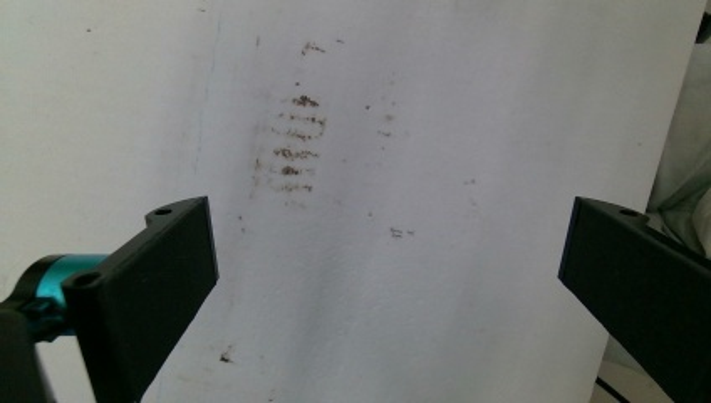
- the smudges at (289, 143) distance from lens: 23.3 centimetres
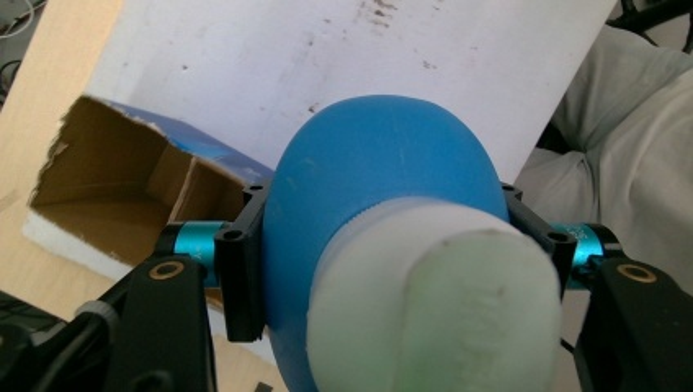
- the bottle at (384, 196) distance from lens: 7.5 centimetres
